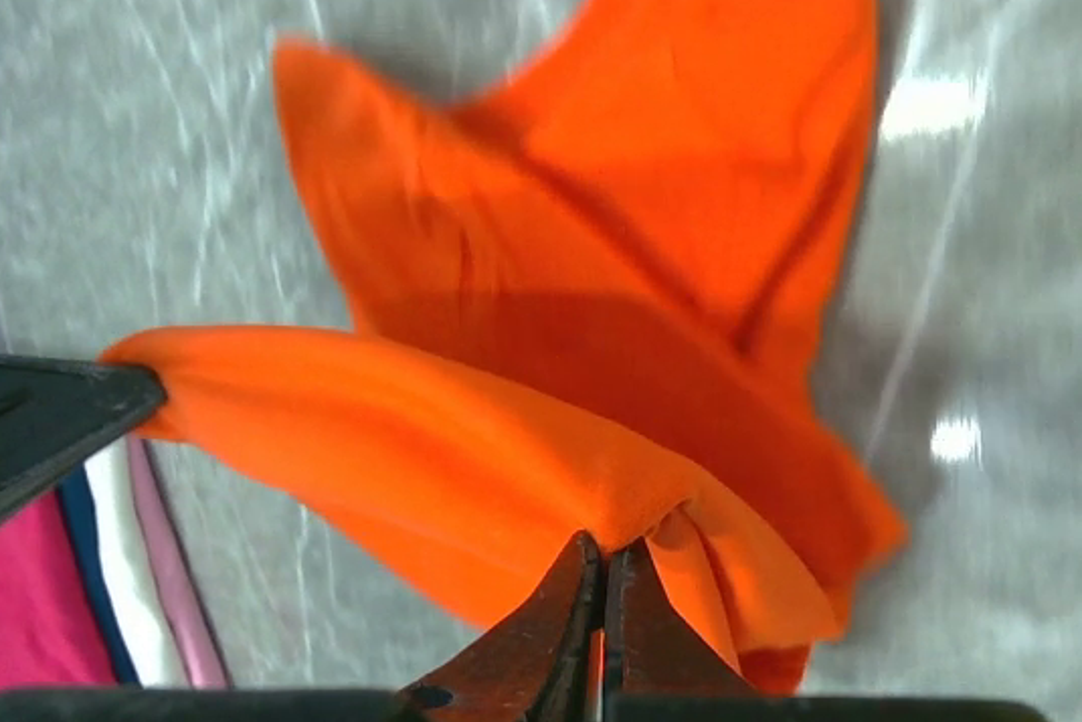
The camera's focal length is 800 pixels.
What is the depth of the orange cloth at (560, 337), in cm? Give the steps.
Actual span: about 23.0 cm
Endpoints: (122, 361), (817, 324)
Apparent span = sqrt((817 - 122)^2 + (361 - 324)^2) = 696 px
Depth = focal length * actual span / apparent span = 800 * 23.0 / 696 = 26.4 cm
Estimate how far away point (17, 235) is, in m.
0.540
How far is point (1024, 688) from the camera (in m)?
0.244
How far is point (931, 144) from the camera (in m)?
0.208
